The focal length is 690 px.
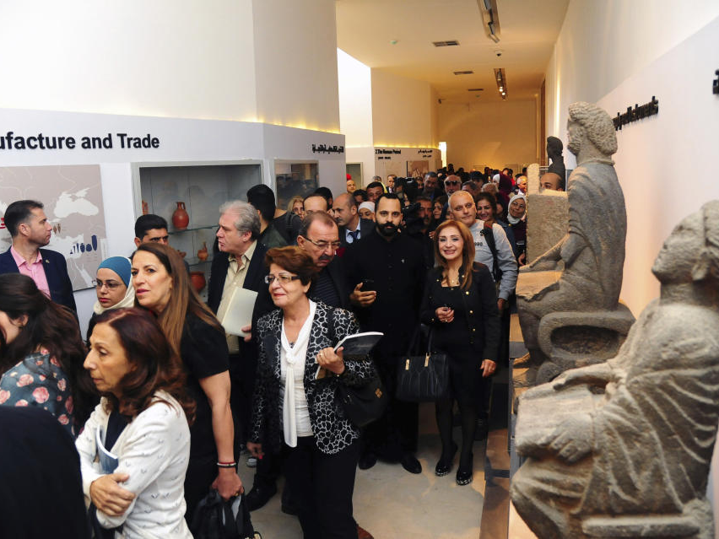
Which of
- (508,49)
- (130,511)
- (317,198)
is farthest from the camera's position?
(508,49)

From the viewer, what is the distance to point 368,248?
5105mm

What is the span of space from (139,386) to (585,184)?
8.15 feet

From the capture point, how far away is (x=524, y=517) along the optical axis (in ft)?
6.87

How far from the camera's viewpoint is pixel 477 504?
4.70m

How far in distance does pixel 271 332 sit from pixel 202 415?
57 centimetres

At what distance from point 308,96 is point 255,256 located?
576 cm

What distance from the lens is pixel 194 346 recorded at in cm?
297

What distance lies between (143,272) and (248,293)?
3.82 feet

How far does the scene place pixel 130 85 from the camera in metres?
5.94

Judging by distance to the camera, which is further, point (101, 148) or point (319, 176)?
point (319, 176)

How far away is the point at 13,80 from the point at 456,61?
15956mm

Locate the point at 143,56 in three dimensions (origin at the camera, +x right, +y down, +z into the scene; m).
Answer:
(-1.90, -1.87, 6.09)

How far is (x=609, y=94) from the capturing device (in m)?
6.74

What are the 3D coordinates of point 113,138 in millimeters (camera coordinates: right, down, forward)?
(-1987, -1057, 5600)

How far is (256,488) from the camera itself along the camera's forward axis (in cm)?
486

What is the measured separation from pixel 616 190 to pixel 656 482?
2140 mm

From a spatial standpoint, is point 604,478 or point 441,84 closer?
point 604,478

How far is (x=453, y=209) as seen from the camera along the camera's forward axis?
575cm

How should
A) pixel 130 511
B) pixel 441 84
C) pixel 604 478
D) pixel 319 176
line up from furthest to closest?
1. pixel 441 84
2. pixel 319 176
3. pixel 130 511
4. pixel 604 478

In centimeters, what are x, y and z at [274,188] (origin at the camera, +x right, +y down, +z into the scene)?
(-98, -94, 803)

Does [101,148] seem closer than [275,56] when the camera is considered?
Yes

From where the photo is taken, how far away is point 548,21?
14.4 m
